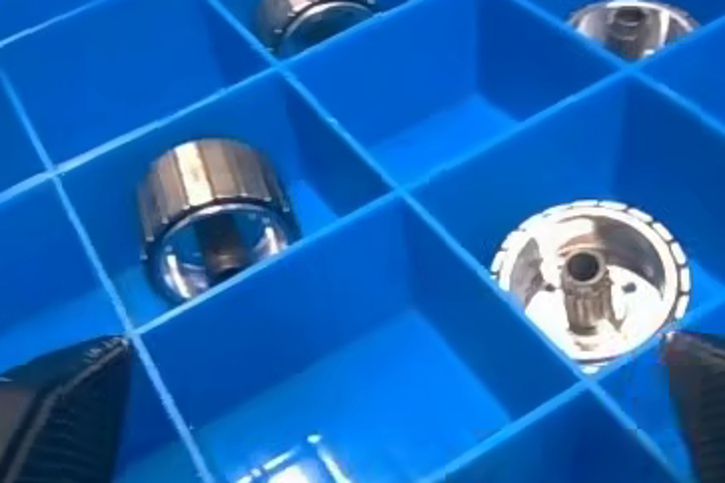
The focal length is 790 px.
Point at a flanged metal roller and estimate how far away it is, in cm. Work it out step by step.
Pixel: (218, 214)
Edges: (144, 241), (277, 175)
Size in the image = √((277 − 144)² + (241 − 175)²) = 148 px
Actual size ≈ 3.1 cm
Depth = focal length × actual size ÷ size in the image = 790 × 3.1 ÷ 148 = 16.5 cm
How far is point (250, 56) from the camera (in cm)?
18.8
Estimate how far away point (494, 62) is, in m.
0.197
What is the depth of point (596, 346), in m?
0.151
